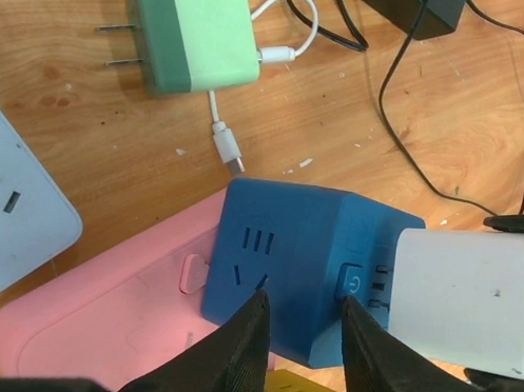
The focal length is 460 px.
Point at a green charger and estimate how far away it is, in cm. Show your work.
Location: (192, 23)
Endpoints: (135, 41), (252, 30)
Apparent size = √((252 - 135)² + (41 - 30)²) = 118 px
Real size ≈ 4.7 cm
Depth = focal length × real size / apparent size = 460 × 4.7 / 118 = 18.3 cm
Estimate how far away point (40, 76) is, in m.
0.173
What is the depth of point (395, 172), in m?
0.289
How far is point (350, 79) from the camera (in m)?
0.258
